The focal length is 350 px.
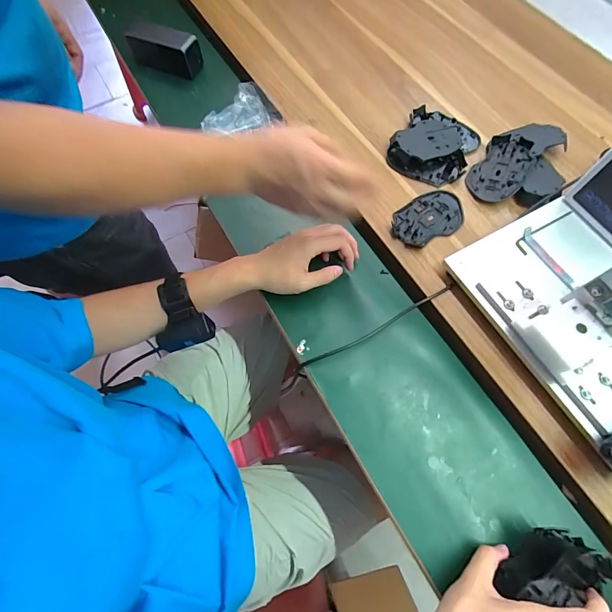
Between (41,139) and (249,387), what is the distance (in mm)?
454

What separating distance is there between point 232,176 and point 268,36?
46.4cm

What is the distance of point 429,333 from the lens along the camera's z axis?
46.3 cm

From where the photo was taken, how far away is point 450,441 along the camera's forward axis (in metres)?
0.416

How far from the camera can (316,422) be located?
114.0 centimetres

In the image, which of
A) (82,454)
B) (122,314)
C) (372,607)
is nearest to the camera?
(82,454)

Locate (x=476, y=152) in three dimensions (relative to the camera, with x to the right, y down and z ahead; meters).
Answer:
(0.269, -0.242, 0.560)

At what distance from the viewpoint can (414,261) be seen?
485mm

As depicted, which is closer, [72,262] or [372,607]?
[72,262]

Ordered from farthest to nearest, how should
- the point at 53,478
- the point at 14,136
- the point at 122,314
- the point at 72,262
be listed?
the point at 72,262, the point at 122,314, the point at 53,478, the point at 14,136

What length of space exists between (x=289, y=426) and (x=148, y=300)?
80.1 cm

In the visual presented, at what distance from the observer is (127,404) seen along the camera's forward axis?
531mm

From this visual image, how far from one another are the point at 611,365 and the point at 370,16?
30.34 inches

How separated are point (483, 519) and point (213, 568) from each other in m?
0.344

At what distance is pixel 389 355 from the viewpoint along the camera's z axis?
45.4cm

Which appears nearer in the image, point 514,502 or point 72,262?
point 514,502

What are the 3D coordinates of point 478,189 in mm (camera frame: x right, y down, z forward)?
(256, -173, 527)

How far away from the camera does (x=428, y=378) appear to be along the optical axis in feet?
1.465

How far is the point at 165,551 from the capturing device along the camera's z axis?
0.423 meters

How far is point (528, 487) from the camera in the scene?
39.4cm

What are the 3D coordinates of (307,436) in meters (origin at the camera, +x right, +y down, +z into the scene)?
(0.004, 0.414, 1.109)

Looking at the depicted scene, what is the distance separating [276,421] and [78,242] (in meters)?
0.830
